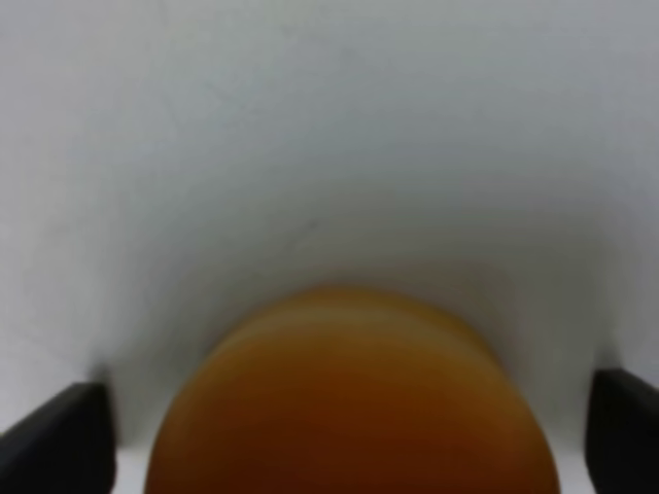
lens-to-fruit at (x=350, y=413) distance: 8.9 cm
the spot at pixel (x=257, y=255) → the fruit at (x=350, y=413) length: 3.8 cm
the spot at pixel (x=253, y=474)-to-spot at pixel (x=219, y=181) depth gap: 2.2 cm
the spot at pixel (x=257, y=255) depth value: 11.5 cm
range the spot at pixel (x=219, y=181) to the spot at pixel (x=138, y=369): 4.2 cm
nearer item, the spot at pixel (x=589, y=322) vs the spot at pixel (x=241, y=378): the spot at pixel (x=241, y=378)
